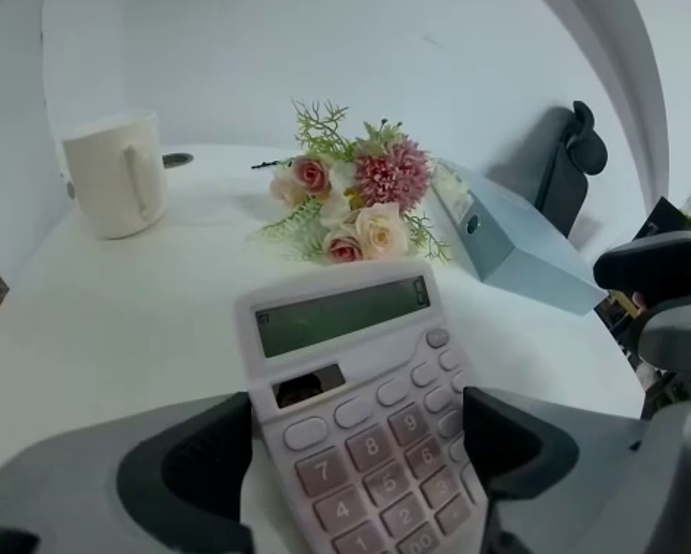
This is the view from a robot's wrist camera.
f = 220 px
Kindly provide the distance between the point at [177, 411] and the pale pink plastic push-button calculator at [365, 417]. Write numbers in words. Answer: eight centimetres
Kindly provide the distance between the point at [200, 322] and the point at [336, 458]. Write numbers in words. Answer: eleven centimetres
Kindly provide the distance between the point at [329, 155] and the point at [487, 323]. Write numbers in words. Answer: twenty centimetres
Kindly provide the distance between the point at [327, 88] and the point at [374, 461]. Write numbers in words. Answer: fifty-two centimetres
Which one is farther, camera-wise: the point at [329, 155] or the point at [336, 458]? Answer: the point at [329, 155]
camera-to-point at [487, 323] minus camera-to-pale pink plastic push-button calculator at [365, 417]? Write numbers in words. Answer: ten centimetres
